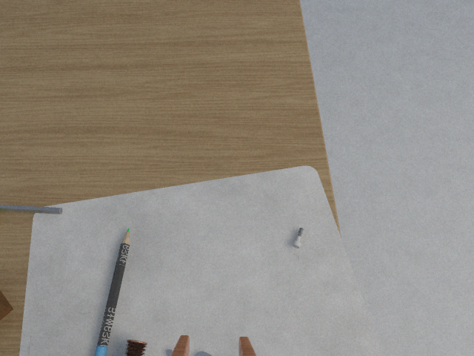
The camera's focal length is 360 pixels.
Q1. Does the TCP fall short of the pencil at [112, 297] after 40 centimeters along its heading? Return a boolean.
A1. false

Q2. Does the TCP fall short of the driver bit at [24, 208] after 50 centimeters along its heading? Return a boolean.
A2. false

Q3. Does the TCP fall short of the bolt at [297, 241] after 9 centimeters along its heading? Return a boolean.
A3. true

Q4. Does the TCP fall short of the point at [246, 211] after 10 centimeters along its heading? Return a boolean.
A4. true

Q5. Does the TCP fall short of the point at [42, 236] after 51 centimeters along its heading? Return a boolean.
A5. false

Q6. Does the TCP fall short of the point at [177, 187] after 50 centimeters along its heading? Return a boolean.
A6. false

